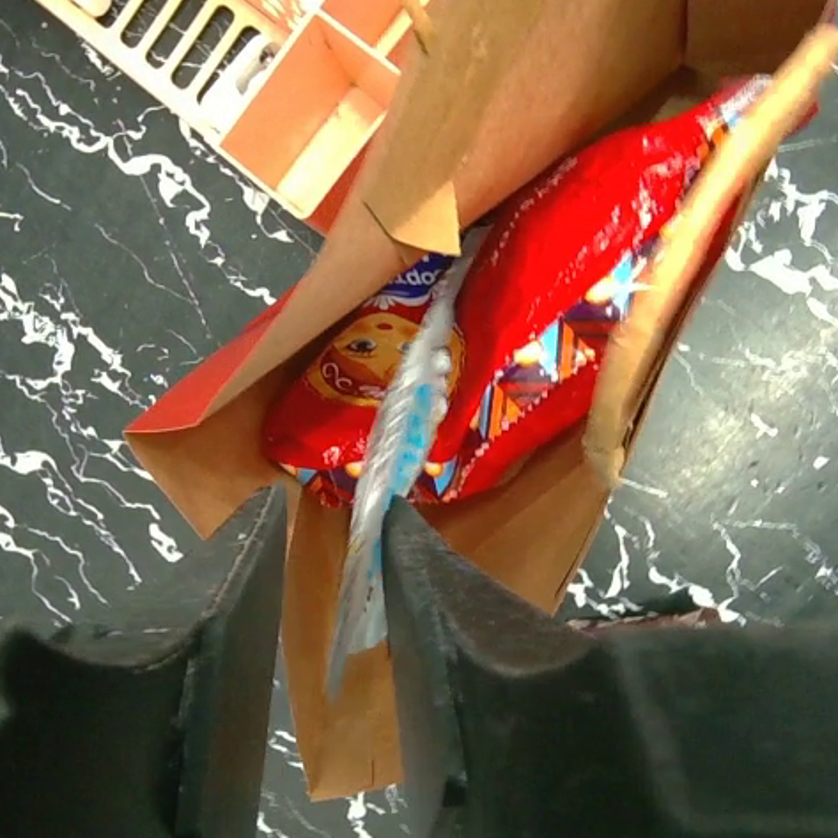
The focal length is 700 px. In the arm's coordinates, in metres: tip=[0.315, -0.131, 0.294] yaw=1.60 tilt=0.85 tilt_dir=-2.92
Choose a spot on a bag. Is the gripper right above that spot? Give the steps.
Bag: pixel (523, 71)
Where the gripper would land: (437, 429)
Gap right in the image ≈ 0.042 m
Gap up in the image ≈ 0.120 m
Image right, in the arm's axes = (cos(yaw), sin(yaw)) = (cos(1.60), sin(1.60)) = (-0.029, 1.000)
Image up, in the arm's axes = (-sin(yaw), cos(yaw)) = (-1.000, -0.029)
Move = gap right × image right + gap up × image up = 0.042 × (-0.029, 1.000) + 0.120 × (-1.000, -0.029) = (-0.121, 0.039) m
New position = tip + move = (0.315, -0.131) + (-0.121, 0.039) = (0.194, -0.092) m
Distance to move = √((-0.121)² + 0.039²) = 0.127 m
Lined up (within 0.02 m)? 0.127 ≥ 0.02, so no
